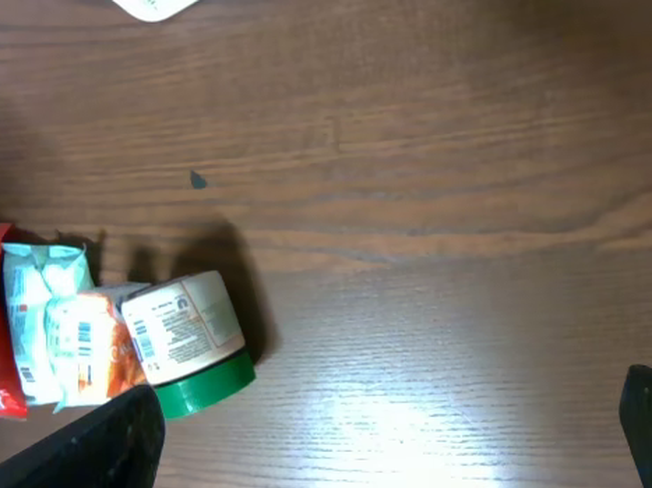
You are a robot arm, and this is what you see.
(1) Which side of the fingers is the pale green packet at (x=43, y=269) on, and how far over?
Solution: Approximately 257 millimetres left.
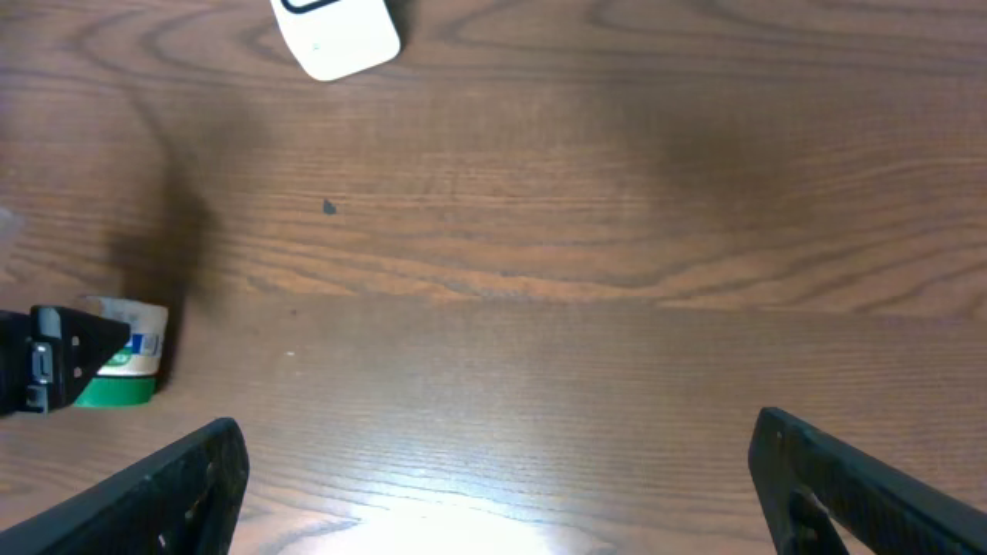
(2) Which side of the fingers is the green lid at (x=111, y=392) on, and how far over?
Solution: Approximately 296 millimetres left.
